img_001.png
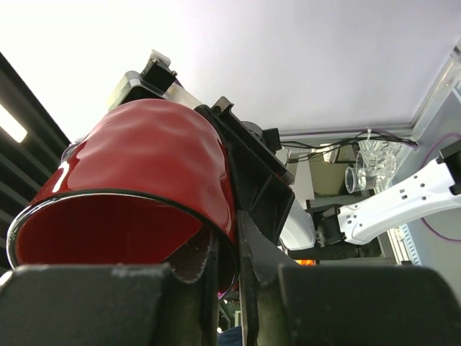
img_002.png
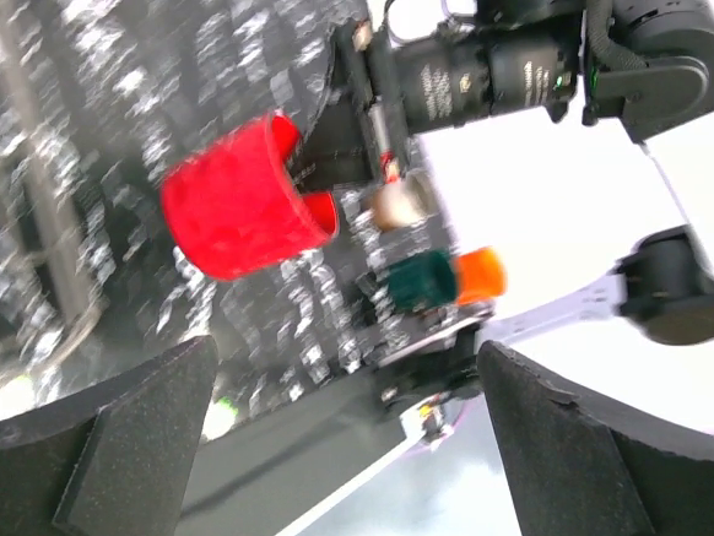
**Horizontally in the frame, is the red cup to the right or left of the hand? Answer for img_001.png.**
left

